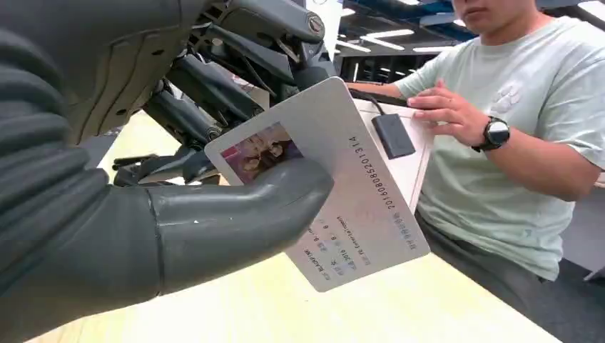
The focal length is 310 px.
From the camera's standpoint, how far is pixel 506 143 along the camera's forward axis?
0.494 metres

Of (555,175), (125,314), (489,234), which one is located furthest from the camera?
(489,234)

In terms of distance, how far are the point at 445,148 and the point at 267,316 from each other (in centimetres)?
54.5

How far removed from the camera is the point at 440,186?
71.5 centimetres

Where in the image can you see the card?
(343, 194)

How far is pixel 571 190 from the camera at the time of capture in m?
0.500

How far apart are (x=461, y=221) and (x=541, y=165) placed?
9.07 inches

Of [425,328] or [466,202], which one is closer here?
[425,328]

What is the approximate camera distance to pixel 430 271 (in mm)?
488

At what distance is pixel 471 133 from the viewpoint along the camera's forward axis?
1.620ft

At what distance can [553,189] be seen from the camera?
504mm

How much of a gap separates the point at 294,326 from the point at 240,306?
64 millimetres

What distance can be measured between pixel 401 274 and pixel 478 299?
10.9cm

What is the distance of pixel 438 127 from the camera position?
20.24 inches

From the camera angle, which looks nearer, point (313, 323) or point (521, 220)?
point (313, 323)

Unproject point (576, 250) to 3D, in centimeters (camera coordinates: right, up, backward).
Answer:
(187.6, -51.8, -214.4)

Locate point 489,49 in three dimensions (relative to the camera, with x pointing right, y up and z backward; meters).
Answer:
(0.378, 0.268, -0.642)

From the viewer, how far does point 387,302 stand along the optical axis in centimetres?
39.6
